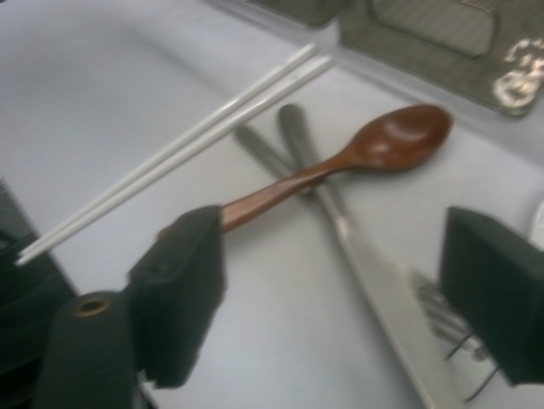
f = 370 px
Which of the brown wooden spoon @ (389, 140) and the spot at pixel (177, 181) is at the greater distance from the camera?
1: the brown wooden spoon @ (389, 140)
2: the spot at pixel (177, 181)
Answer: 2
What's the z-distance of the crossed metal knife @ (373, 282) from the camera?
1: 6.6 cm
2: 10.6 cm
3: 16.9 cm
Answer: 3
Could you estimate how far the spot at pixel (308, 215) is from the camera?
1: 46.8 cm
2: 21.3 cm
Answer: 2
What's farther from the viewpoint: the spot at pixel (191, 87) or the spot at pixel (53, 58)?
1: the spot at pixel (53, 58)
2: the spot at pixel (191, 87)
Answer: 1
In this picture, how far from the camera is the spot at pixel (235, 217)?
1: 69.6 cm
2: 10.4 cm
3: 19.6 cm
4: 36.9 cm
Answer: 3
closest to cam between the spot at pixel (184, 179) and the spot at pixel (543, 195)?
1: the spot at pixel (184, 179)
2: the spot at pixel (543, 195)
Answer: 2
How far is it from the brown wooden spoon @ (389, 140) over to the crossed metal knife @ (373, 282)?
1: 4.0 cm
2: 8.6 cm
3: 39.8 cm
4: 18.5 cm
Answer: 2
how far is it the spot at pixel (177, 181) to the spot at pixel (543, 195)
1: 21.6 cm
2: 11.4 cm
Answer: 1
